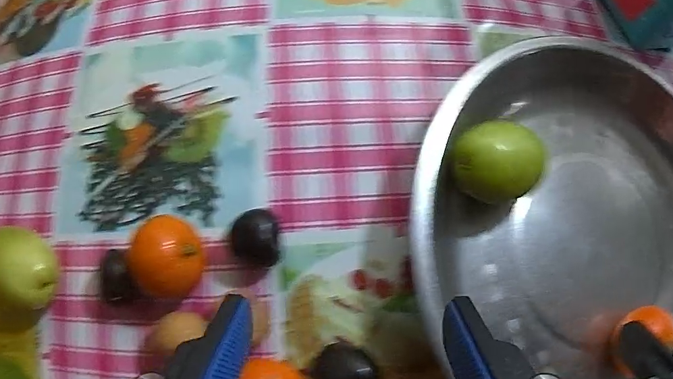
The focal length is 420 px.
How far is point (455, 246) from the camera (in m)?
0.192
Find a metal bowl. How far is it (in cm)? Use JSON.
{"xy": [626, 222], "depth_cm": 20.8}
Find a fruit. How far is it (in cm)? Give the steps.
Position in the image: (499, 158)
Endpoints: (485, 121), (511, 199)
Apparent span = sqrt((511 - 485)^2 + (199 - 121)^2) = 82 px
Physical span: about 3.7 cm
Depth = focal length * physical span / apparent span = 420 * 3.7 / 82 = 19.0 cm
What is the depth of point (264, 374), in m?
0.149
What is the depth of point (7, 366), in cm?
15.9
